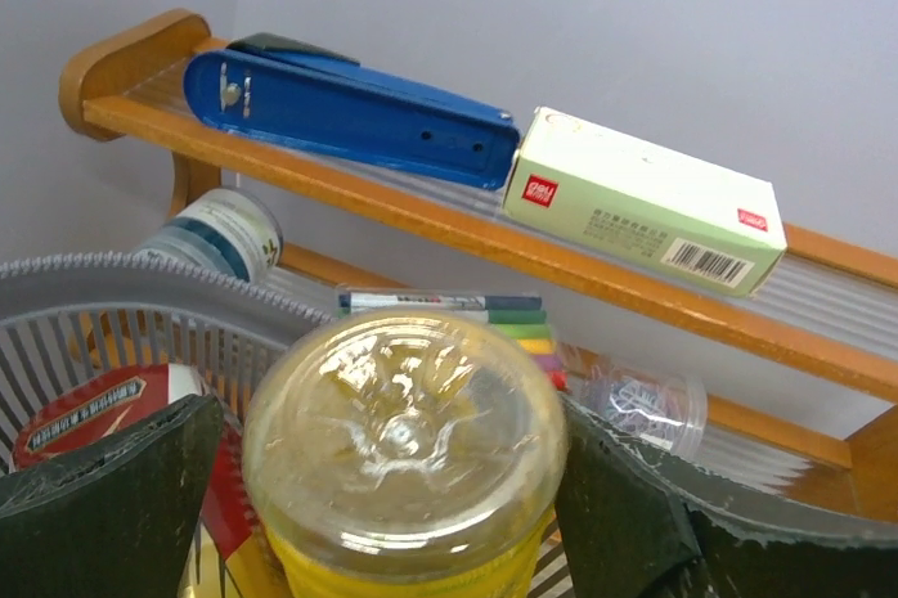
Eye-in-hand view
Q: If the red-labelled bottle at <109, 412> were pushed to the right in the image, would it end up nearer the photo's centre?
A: yes
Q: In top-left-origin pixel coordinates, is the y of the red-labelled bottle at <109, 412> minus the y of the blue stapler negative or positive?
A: positive
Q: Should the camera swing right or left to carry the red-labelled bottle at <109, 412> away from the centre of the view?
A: right
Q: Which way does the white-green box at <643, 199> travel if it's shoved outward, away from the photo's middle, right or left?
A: right
